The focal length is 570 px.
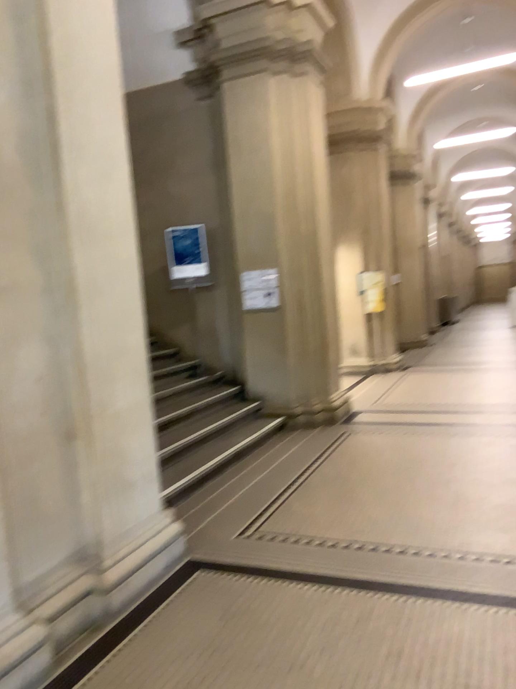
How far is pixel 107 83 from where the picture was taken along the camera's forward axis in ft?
9.91

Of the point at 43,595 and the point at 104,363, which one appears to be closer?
the point at 43,595

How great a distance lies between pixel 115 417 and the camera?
9.87 feet

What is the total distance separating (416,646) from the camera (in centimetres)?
237

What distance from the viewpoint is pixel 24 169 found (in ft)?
8.48

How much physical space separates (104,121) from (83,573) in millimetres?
2301

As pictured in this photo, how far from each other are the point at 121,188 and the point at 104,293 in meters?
0.60

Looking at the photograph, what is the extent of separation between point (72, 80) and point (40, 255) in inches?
35.5

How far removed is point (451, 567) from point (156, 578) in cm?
157

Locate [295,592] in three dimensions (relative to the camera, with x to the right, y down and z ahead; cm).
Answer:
(19, 127, 289)

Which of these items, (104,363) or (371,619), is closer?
(371,619)

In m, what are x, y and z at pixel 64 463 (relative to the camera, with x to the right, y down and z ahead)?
(-0.94, 0.58, 2.76)

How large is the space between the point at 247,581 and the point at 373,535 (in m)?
0.88

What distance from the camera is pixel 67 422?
2775mm

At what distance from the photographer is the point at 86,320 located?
9.22ft

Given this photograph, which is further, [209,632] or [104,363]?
[104,363]

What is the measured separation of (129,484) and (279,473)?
6.28 ft

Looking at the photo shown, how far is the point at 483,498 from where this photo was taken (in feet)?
12.8

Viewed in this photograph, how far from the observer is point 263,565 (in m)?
3.22

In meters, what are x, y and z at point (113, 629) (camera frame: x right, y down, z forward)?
(-0.69, 1.35, 2.68)

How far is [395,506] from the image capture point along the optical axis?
392cm
